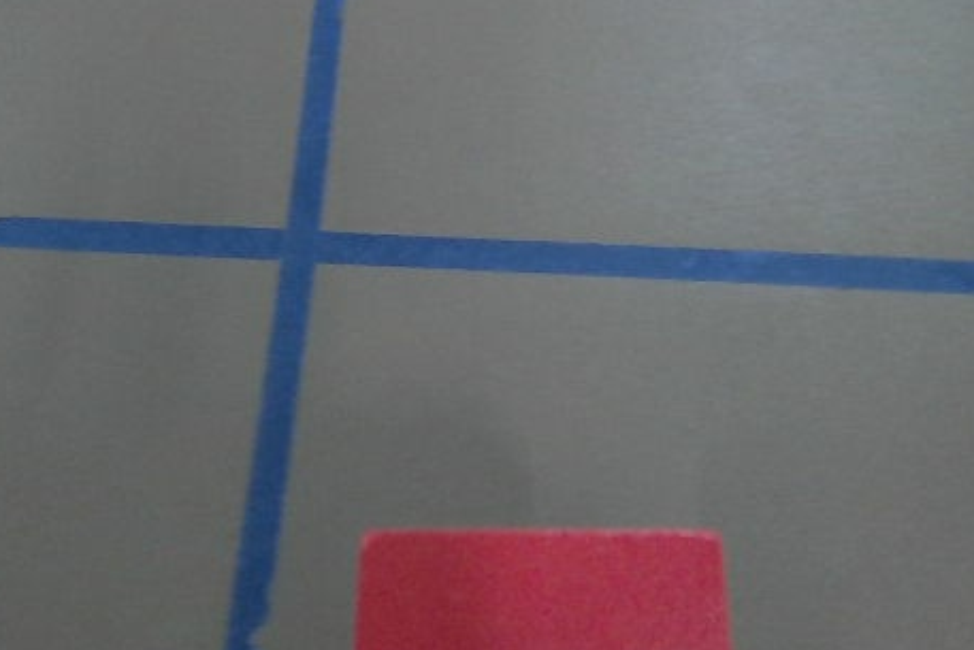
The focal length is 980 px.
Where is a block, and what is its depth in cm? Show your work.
Location: (495, 636)
Edge pixels: (356, 636), (727, 636)
Size in pixels = 727 - 356 = 371 px
Actual size ~ 5.5 cm
Depth = focal length * actual size / size in pixels = 980 * 5.5 / 371 = 14.5 cm
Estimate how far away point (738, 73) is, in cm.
30.2
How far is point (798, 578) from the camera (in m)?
0.238
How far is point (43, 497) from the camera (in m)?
0.255
